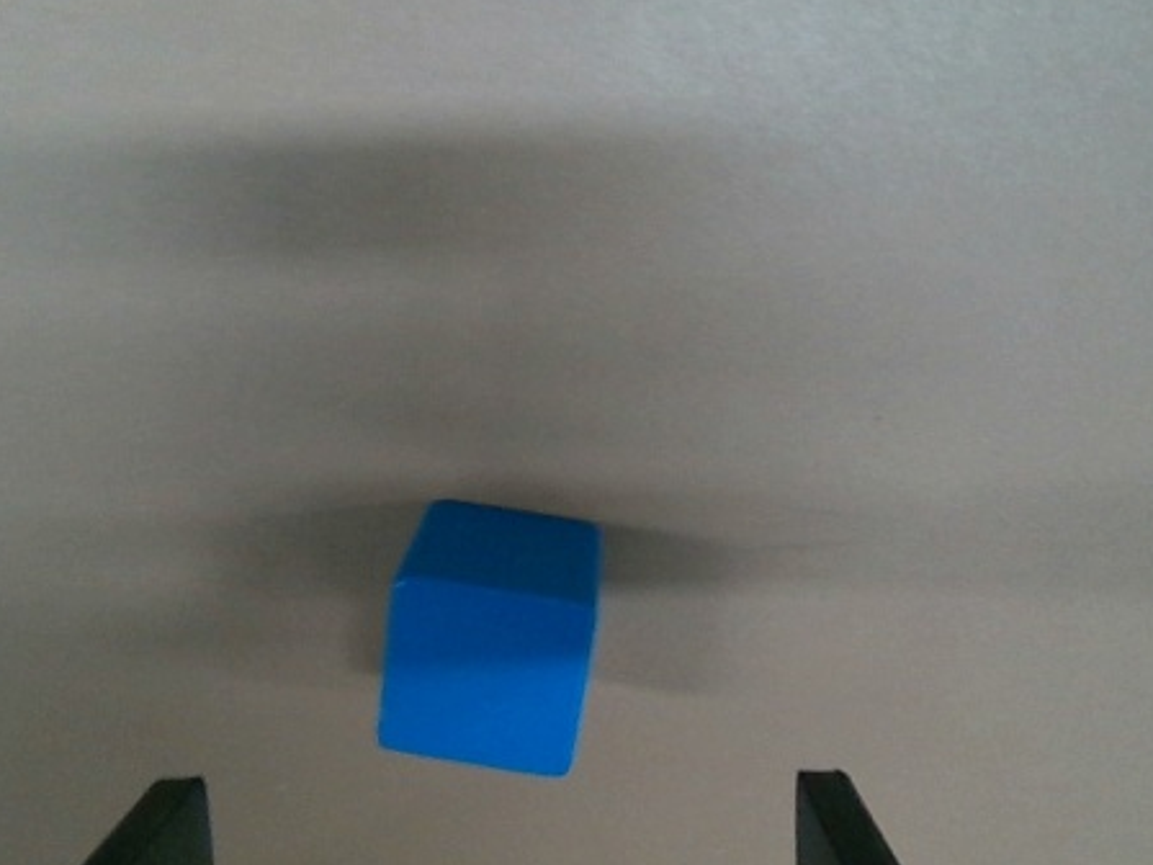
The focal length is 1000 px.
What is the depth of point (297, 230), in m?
0.257
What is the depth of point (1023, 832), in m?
0.302
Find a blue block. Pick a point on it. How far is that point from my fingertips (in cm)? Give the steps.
Where the fingertips would meet: at (504, 789), depth ≈ 16.4 cm
Blue block: at (492, 626), depth ≈ 23.8 cm
Forward = object depth - fingertip depth = 23.8 - 16.4 = 7.4 cm
Right of the fingertips ≈ -0.8 cm
Down from the fingertips ≈ -1.2 cm
Distance = sqrt(forward^2 + right^2 + down^2) = sqrt(7.4^2 + (-0.8)^2 + (-1.2)^2) = 7.5 cm
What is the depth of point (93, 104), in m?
0.249
